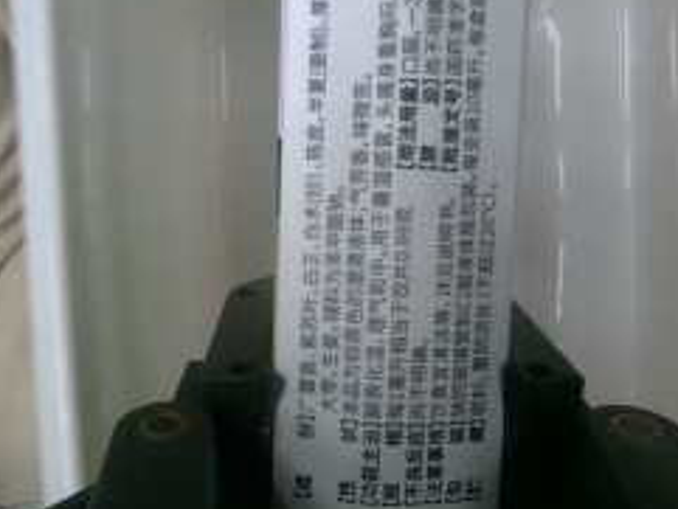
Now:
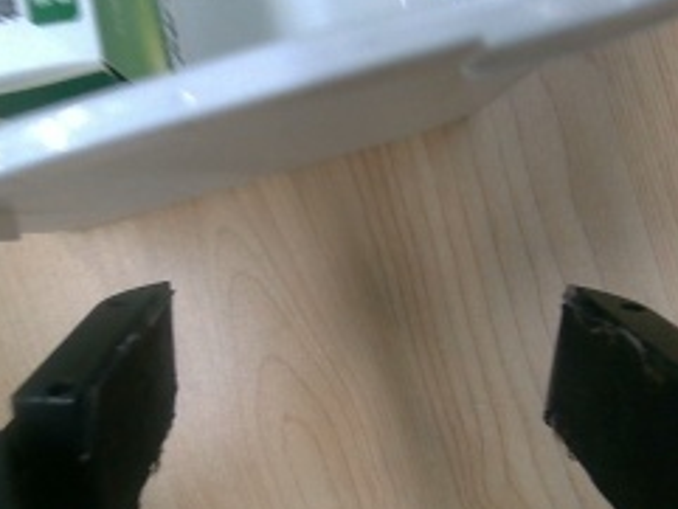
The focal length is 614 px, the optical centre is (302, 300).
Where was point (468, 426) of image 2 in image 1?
out of view
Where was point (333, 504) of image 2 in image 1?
out of view
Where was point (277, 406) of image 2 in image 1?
out of view
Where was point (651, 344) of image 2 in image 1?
on the gripper
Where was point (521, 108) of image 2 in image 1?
hidden
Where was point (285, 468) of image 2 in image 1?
out of view
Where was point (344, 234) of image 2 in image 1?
out of view
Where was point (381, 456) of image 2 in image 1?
out of view
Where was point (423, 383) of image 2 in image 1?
out of view
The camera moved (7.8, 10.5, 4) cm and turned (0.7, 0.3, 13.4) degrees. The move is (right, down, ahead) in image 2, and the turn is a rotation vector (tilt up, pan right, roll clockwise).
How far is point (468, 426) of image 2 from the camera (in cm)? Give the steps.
Match in image 1: out of view, so can't triangulate
Depth ≈ 20.5 cm
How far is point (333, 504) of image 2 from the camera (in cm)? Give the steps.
Match in image 1: out of view, so can't triangulate
Depth ≈ 20.8 cm
